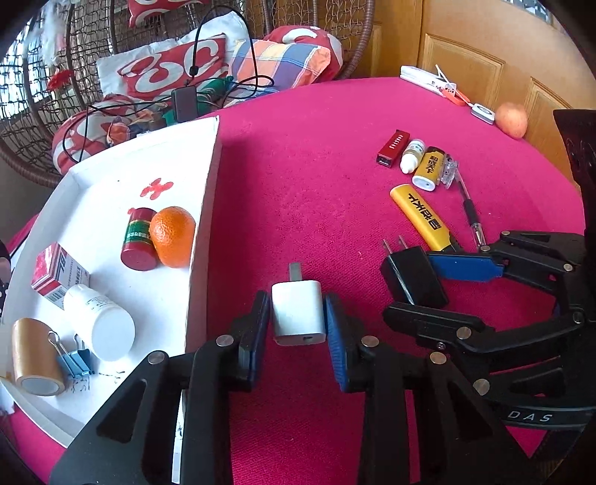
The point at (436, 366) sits 2.4 in from the camera.
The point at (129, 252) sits 5.0 in from the camera.
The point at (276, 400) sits 4.0 in from the camera.
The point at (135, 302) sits 5.2 in from the camera.
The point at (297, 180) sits 7.9 in from the camera.
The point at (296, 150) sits 9.1 in from the camera.
